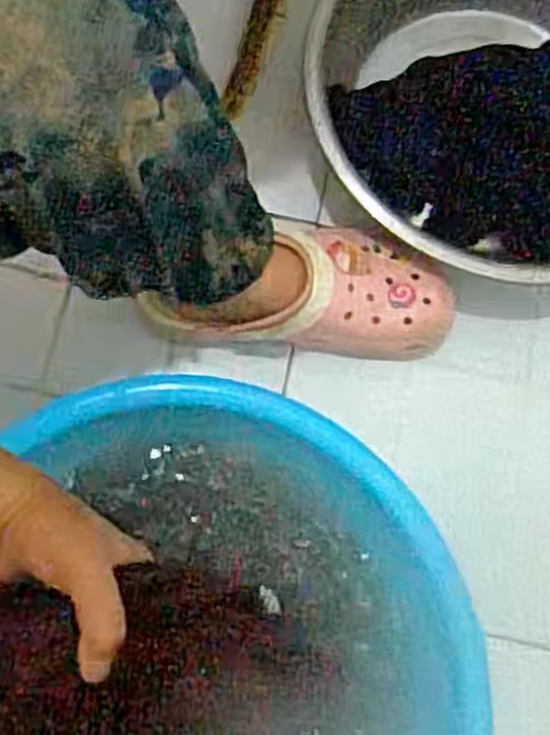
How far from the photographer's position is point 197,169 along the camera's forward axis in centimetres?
38.2

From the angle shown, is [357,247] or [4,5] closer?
[4,5]

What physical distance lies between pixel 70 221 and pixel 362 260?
0.308m

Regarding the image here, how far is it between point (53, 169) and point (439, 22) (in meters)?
0.551

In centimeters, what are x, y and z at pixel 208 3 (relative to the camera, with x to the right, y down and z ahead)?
(-4.4, -24.0, 49.0)

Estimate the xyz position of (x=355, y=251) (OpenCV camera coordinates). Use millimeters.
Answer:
(62, -93, 619)

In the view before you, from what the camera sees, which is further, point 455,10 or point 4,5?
point 455,10

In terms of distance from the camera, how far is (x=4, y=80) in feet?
0.802

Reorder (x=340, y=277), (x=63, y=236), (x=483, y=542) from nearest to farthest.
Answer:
(x=63, y=236) → (x=340, y=277) → (x=483, y=542)

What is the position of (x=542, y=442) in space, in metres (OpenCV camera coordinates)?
(0.220, 0.058, 0.692)

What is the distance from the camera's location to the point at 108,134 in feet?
0.997

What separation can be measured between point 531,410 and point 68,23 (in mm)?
545

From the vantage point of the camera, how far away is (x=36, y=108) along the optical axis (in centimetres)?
26.4

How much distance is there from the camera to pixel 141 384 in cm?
53.3

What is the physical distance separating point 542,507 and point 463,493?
6.3cm

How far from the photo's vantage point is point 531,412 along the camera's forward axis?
69.2 cm

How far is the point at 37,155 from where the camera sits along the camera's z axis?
294 mm

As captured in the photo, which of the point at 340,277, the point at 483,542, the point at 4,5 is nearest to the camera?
the point at 4,5

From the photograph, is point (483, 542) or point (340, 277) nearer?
point (340, 277)

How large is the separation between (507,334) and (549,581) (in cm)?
19.9

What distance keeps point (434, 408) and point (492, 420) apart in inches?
1.93

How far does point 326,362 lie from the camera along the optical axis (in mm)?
680

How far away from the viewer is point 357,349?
0.661 m
